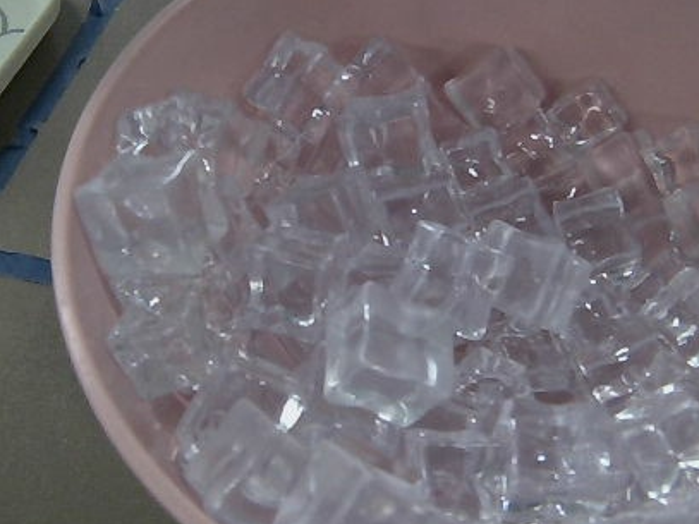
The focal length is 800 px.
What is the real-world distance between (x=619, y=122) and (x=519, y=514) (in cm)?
13.1

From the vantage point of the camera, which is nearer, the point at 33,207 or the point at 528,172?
the point at 528,172

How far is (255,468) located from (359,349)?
0.042m

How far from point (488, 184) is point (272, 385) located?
9.4cm

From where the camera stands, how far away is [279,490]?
16.8 cm

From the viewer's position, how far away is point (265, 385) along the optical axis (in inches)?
7.45

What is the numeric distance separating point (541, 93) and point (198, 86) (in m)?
0.111

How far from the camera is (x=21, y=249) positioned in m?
0.285

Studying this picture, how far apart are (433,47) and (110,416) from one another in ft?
0.533

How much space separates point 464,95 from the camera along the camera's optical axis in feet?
0.842

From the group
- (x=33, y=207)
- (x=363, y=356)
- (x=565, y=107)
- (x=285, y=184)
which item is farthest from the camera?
(x=33, y=207)

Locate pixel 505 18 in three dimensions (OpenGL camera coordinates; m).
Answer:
(0.050, 0.078, -0.252)

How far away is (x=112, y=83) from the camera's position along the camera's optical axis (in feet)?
0.627

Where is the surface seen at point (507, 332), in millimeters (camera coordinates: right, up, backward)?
(42, -19, -209)

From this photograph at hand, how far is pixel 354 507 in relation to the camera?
0.158m

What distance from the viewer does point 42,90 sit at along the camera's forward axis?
32.8 centimetres

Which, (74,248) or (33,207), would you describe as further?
(33,207)

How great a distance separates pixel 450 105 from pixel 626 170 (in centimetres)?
5.9

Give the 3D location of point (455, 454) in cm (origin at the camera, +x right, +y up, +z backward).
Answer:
(2.5, -4.5, -18.7)

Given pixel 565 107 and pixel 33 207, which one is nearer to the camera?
pixel 565 107

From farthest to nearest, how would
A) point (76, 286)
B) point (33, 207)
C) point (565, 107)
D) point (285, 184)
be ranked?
point (33, 207), point (565, 107), point (285, 184), point (76, 286)

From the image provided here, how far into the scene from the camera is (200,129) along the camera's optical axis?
0.693 feet

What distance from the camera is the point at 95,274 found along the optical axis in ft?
0.583
